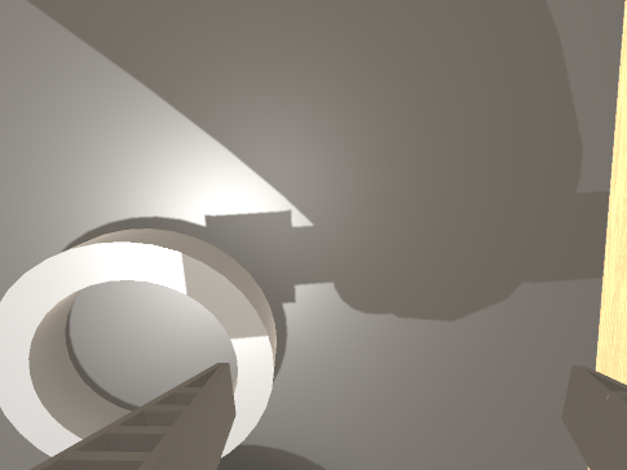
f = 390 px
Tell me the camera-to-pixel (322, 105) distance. approximately 16.0 centimetres
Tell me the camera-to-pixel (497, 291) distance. approximately 18.0 centimetres
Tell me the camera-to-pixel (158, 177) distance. approximately 16.3 centimetres
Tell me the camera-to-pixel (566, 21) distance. approximately 15.6 centimetres
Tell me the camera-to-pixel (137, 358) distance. approximately 18.0 centimetres
